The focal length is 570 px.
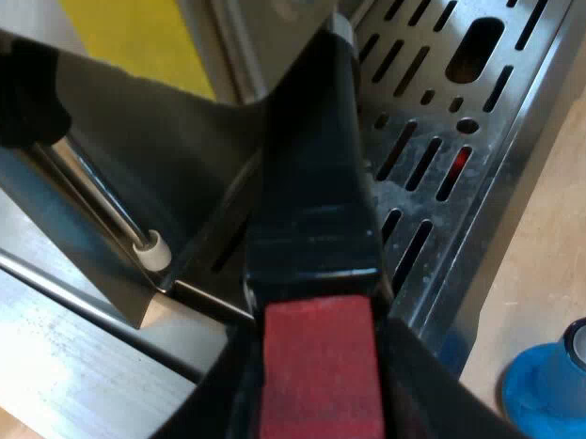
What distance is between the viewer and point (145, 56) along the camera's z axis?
84mm

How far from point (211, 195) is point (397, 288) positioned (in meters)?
0.100

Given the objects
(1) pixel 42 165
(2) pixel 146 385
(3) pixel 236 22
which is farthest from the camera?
(2) pixel 146 385

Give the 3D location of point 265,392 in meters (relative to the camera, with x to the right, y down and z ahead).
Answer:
(-0.004, 0.029, 0.094)

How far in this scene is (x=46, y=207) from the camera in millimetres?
204

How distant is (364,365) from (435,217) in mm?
183

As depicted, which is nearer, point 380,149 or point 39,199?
point 39,199

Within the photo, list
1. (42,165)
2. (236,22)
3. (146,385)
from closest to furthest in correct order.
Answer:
(236,22), (42,165), (146,385)

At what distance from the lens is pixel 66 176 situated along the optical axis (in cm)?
20.2

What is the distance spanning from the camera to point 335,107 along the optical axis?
127mm

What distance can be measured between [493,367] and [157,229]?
17.3 cm

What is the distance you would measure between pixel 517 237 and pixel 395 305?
0.367 feet

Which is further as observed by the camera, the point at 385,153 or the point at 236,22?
the point at 385,153

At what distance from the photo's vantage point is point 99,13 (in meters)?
0.081

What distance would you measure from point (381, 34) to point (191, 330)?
206 millimetres

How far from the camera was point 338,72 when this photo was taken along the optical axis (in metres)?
0.133

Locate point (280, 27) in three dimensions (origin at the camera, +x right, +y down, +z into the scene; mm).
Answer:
(-2, -27, 83)

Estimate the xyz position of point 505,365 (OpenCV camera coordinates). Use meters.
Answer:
(0.104, 0.071, 0.278)

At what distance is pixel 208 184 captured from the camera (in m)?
0.274

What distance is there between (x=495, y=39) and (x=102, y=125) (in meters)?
0.233

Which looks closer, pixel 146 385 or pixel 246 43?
pixel 246 43

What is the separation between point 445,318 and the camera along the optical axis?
24.1cm

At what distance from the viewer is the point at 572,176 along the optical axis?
13.14 inches
